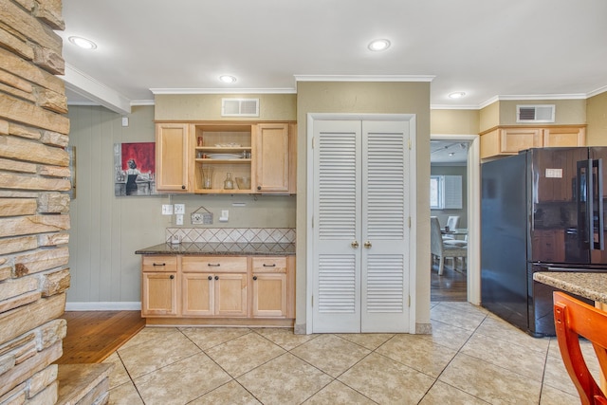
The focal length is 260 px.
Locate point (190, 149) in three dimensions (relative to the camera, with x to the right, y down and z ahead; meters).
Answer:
(-1.25, -0.59, 2.81)

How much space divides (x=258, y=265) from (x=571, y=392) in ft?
8.28

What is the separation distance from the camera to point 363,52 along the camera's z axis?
6.90ft

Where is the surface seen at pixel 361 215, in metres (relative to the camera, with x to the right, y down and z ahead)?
(0.58, 0.13, 2.52)

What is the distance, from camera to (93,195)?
3109 mm

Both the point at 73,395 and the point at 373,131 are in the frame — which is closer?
the point at 73,395

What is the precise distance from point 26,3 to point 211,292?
2.33 meters

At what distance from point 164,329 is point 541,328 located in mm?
3712

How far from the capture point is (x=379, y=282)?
2.52m

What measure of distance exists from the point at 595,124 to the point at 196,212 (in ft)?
15.2

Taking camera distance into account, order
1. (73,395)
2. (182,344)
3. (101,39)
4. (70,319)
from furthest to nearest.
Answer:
(70,319), (182,344), (101,39), (73,395)

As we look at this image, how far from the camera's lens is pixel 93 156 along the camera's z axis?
311 cm

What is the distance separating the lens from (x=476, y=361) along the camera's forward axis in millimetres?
2088

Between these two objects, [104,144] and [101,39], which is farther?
[104,144]

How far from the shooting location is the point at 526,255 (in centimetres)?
253

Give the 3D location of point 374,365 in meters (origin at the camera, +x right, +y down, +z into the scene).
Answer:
(0.56, 1.29, 2.02)

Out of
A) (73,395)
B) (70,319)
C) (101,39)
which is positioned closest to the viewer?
(73,395)

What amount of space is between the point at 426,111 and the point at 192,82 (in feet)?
7.86

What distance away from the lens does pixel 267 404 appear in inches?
64.4

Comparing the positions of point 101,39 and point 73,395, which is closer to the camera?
point 73,395

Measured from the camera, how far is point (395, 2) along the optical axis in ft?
5.20

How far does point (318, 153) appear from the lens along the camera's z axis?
2.52 m

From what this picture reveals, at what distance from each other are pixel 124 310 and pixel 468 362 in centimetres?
365
